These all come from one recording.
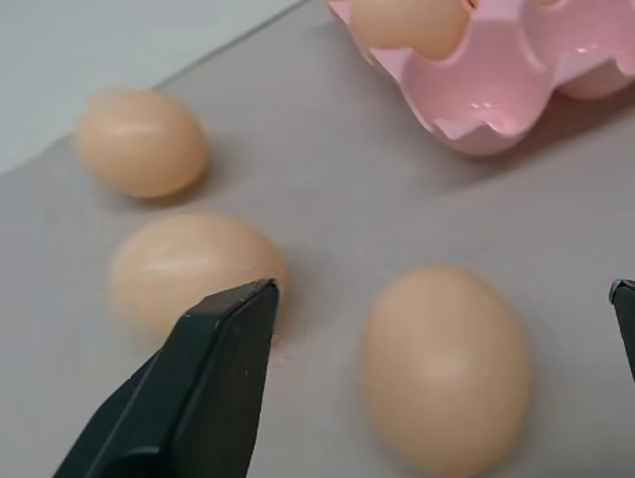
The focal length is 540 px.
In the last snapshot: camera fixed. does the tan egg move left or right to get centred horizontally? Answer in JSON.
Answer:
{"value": "right"}
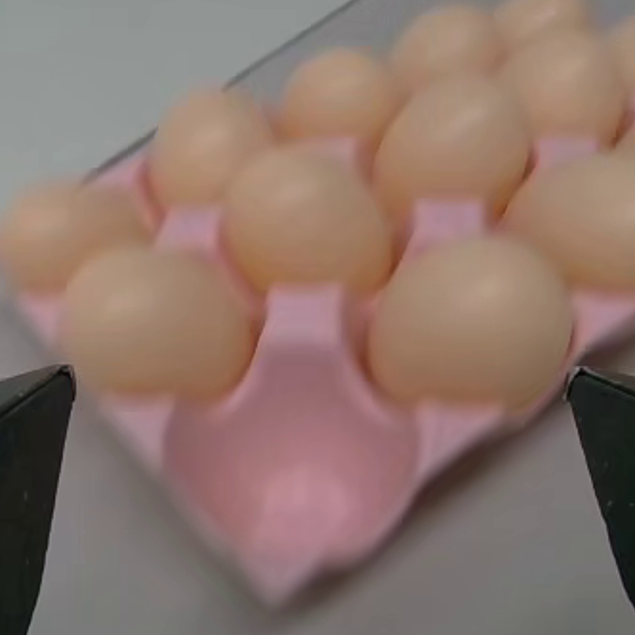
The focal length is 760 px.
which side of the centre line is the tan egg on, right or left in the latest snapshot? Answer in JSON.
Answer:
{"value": "right"}
